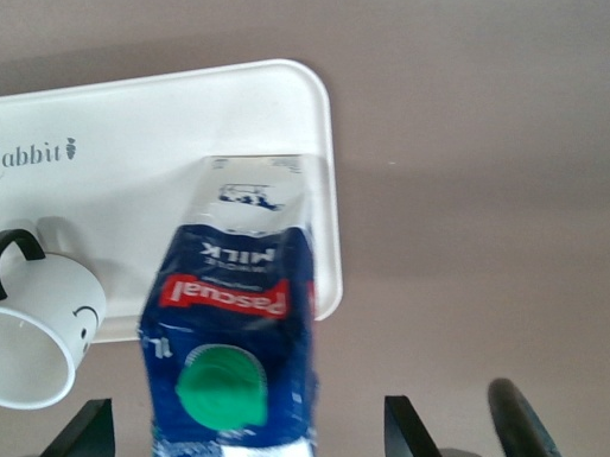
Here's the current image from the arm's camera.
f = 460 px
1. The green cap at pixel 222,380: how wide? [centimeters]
Just about 3.4 cm.
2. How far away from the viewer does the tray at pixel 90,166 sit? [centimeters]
I'd estimate 34.8 cm.
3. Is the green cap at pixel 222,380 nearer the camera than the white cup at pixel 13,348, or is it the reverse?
The green cap sits closer.
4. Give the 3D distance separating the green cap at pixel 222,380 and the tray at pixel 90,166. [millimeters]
They're about 239 mm apart.
